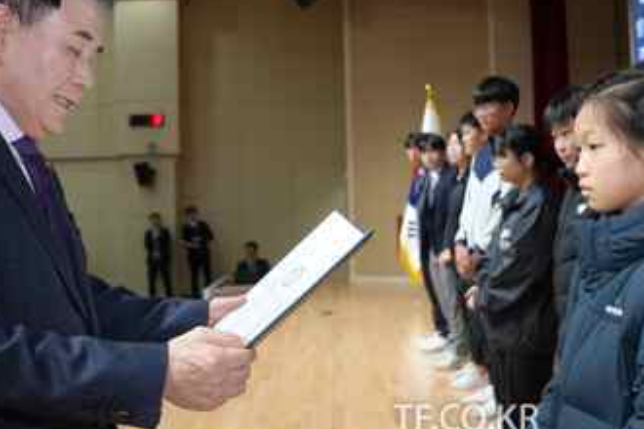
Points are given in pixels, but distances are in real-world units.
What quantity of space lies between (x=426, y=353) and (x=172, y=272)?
6.32m

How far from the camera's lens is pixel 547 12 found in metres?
7.53

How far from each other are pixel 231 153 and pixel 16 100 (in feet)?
34.0

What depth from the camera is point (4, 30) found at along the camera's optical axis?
99 centimetres

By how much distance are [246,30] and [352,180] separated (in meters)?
3.27

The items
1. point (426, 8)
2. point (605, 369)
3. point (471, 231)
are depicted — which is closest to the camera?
point (605, 369)

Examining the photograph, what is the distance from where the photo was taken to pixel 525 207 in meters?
2.89

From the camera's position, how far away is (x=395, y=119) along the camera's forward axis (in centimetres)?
932

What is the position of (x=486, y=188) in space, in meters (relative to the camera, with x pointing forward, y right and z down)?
(3.71, 0.78, -0.13)

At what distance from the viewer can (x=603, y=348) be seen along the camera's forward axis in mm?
1103

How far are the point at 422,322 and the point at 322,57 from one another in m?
5.69

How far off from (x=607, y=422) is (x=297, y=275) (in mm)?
474

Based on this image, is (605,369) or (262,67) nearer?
(605,369)

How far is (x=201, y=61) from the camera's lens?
11284mm

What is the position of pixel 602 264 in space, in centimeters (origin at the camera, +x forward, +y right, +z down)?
(116, 41, 7)

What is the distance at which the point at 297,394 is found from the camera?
4323mm

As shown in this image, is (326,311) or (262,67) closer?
(326,311)

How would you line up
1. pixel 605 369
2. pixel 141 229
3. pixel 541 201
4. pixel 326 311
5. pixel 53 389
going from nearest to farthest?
pixel 53 389 → pixel 605 369 → pixel 541 201 → pixel 326 311 → pixel 141 229

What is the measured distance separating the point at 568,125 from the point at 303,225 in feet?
28.5

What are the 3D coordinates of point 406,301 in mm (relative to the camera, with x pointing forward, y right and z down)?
(8025, 866, 877)

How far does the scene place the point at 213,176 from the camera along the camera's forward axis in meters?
11.3

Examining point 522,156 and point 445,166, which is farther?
point 445,166

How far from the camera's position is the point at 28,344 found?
2.84 ft
